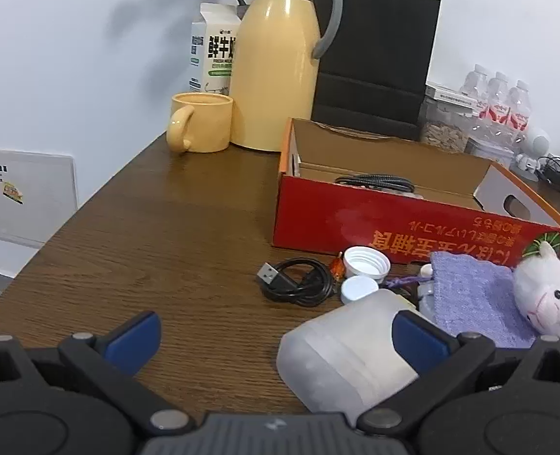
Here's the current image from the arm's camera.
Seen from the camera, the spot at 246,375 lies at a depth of 21 centimeters.
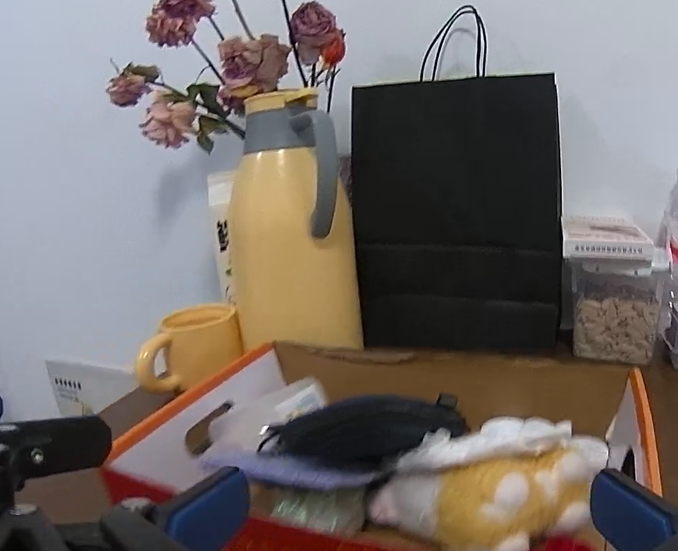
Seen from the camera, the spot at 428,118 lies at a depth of 59 centimeters.
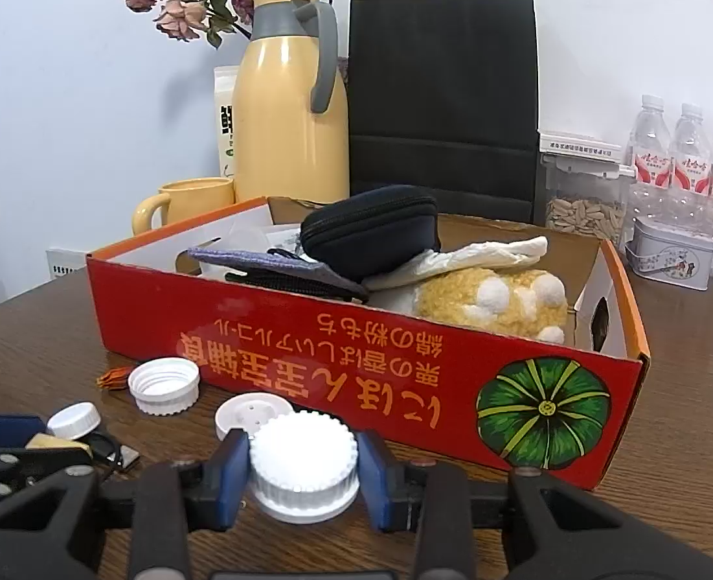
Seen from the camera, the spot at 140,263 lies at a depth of 33 centimeters.
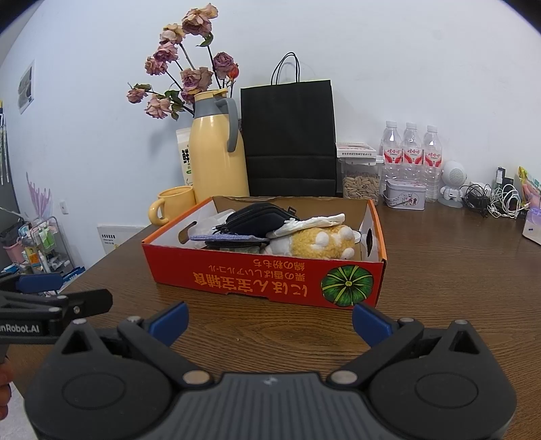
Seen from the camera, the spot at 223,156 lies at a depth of 54 centimeters.
